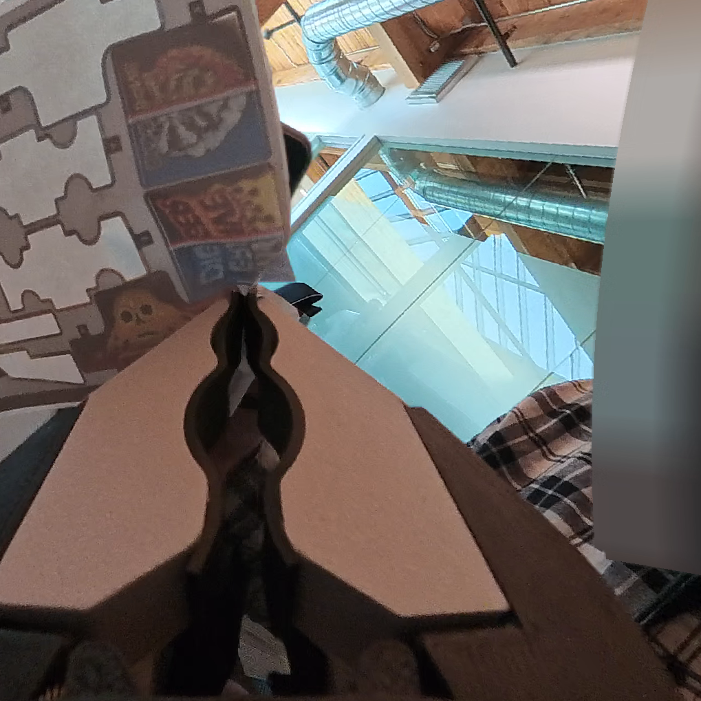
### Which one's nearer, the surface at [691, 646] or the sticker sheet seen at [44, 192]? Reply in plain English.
The nearer one is the sticker sheet seen at [44, 192].

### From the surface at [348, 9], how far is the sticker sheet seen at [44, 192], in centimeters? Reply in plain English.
Best guess: 420 cm.

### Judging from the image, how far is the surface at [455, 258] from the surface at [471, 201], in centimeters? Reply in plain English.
The distance is about 154 cm.

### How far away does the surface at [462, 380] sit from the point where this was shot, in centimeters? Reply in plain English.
Approximately 294 cm.

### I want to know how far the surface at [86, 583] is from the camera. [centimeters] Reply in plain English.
The surface at [86, 583] sits about 6 cm away.

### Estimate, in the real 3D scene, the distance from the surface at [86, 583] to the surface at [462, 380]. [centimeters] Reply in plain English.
Roughly 294 cm in a straight line.

